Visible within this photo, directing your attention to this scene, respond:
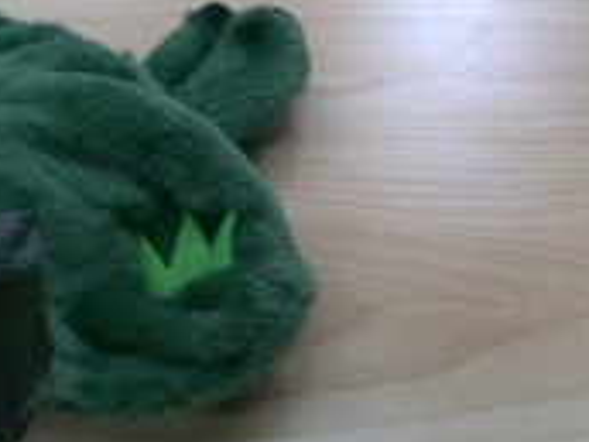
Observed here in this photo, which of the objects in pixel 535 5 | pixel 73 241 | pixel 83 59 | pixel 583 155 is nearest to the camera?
pixel 73 241

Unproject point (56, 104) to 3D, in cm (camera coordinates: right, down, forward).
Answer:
(-6.2, -3.0, 19.1)

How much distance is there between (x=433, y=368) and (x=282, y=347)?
4.7 cm

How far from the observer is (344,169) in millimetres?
244

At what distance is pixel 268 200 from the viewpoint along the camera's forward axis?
189 mm

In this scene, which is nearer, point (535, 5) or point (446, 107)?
point (446, 107)

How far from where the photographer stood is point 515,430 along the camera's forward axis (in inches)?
7.34

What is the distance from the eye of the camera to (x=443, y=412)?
7.48 inches

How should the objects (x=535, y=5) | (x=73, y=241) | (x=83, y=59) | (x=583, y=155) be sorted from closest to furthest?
(x=73, y=241), (x=83, y=59), (x=583, y=155), (x=535, y=5)

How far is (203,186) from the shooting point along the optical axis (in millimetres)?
193

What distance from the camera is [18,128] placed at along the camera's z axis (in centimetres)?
18.6

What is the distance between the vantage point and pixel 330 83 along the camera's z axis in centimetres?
27.2

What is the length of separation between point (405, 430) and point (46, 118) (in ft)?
0.395

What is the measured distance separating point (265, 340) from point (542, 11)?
19.8 centimetres

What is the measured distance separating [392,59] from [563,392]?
14.0cm

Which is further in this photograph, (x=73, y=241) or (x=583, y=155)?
(x=583, y=155)

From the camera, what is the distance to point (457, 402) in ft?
0.629

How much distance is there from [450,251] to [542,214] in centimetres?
3.3

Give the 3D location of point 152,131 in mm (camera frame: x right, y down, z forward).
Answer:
(-37, -23, 194)

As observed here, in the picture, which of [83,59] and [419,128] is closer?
[83,59]

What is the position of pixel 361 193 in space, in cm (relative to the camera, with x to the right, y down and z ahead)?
(2.1, -0.9, 23.8)

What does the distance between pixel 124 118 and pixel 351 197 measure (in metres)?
0.078

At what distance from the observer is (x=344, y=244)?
22.4cm
